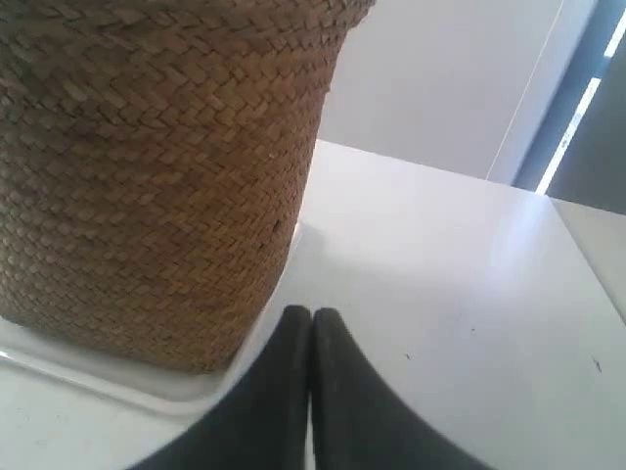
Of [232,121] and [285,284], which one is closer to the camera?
[232,121]

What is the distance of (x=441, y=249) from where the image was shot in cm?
54.1

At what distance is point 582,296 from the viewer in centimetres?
51.2

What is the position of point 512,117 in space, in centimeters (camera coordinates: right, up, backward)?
(45.9, 22.1, -111.1)

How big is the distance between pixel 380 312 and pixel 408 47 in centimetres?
79.8

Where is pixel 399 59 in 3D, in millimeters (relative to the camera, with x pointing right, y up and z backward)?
(196, 346, -1080)

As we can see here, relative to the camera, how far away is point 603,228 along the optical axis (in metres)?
0.67

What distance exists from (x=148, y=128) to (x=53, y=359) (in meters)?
0.20

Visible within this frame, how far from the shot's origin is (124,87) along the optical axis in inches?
7.44

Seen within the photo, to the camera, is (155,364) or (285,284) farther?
(285,284)

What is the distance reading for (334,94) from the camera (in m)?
1.14

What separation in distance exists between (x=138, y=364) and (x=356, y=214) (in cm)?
31.4

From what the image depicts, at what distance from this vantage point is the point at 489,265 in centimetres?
52.9

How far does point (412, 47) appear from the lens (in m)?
1.06

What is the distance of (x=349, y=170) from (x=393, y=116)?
51.7cm

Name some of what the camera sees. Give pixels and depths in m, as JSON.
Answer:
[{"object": "tray", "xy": [108, 377], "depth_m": 0.318}, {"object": "basket", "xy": [148, 177], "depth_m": 0.217}]

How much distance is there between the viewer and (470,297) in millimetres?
472

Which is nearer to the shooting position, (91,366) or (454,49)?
(91,366)
